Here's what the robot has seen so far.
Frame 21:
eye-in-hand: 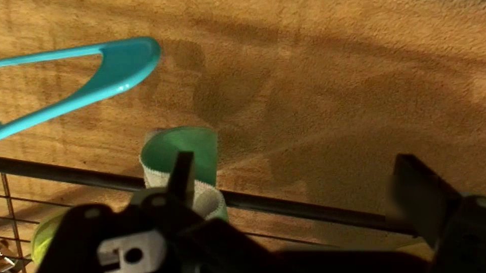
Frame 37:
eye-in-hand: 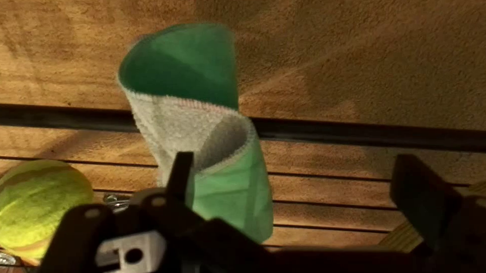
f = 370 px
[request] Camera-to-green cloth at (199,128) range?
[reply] 0.193 m.
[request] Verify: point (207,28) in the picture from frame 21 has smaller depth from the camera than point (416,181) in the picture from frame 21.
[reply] No.
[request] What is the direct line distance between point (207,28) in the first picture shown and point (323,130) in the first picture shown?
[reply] 0.187 m.
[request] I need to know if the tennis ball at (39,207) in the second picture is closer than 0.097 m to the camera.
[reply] No.
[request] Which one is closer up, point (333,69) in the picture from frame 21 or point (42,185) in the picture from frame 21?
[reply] Point (333,69) in the picture from frame 21.
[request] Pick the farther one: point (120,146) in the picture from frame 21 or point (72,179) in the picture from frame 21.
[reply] Point (120,146) in the picture from frame 21.
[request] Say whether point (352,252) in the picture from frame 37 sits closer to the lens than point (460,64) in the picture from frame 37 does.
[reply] Yes.
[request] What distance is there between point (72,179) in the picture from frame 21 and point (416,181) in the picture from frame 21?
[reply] 0.286 m.
